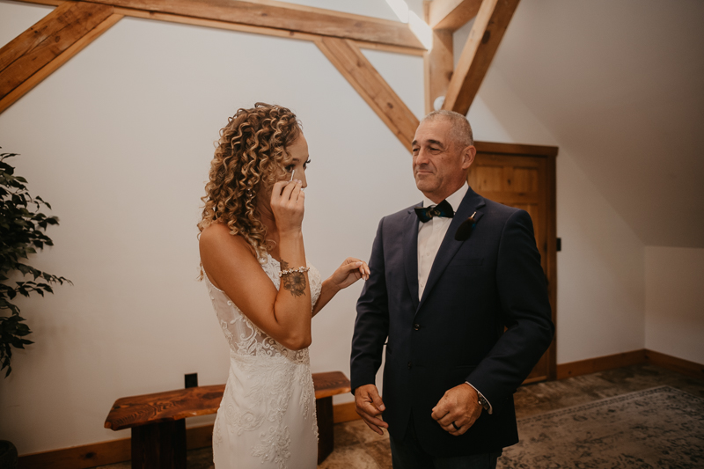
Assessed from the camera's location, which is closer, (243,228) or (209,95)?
(243,228)

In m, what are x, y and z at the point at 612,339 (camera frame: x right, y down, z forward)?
(2.79, 1.12, 4.16)

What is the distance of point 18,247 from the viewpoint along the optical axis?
202 cm

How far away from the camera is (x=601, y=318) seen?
4.10 metres

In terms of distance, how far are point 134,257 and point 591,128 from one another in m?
3.89

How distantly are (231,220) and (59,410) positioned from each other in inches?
88.7

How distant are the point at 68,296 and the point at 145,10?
1927 millimetres

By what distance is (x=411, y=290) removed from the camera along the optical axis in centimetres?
139

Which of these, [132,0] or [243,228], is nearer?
[243,228]

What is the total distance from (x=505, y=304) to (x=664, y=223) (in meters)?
3.67

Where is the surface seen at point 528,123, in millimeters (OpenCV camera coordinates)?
(1709, -1074, 3777)

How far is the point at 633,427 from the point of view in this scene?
114 inches

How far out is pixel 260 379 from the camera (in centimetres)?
128

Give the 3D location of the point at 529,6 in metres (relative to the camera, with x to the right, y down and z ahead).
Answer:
(1.36, -1.74, 2.98)

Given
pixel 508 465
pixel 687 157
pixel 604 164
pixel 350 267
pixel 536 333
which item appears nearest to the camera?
pixel 536 333

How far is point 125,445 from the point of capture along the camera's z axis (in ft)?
8.40

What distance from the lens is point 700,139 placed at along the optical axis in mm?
2926

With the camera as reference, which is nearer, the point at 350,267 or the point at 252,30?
the point at 350,267

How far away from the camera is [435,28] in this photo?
3.23 metres

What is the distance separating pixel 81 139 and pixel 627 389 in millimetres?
4839

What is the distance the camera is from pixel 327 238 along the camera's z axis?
9.76ft

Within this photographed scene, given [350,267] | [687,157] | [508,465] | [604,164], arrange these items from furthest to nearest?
1. [604,164]
2. [687,157]
3. [508,465]
4. [350,267]

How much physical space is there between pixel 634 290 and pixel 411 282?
4085 mm
